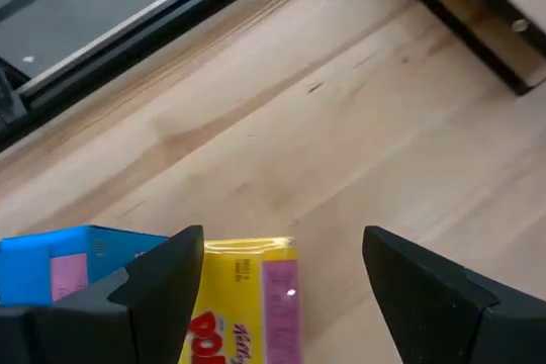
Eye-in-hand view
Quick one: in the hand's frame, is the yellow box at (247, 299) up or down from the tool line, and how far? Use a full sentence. The up/down offset of the yellow box at (247, 299) from the tool axis, in the gripper's frame, is 0.020m down.
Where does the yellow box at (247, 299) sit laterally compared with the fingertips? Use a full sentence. The lateral shift required before the jaws line up with the yellow box at (247, 299) is 0.014m to the left.
